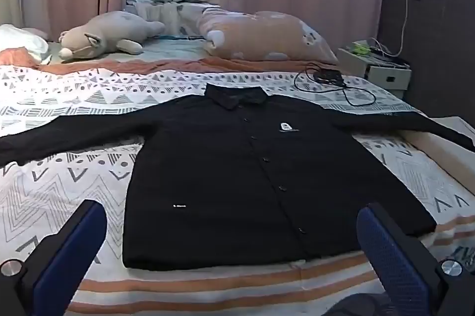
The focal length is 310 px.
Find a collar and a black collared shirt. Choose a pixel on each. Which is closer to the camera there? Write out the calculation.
Collar: pixel (229, 97), depth ~ 87.4 cm
Black collared shirt: pixel (240, 175), depth ~ 53.0 cm
Depths: 53.0 < 87.4
Closer to the camera: black collared shirt
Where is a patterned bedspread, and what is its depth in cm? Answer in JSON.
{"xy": [229, 307], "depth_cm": 31.1}
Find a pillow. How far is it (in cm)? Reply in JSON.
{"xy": [262, 34], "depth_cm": 137.9}
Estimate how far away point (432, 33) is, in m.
1.656
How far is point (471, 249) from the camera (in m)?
0.457
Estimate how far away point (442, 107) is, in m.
1.614
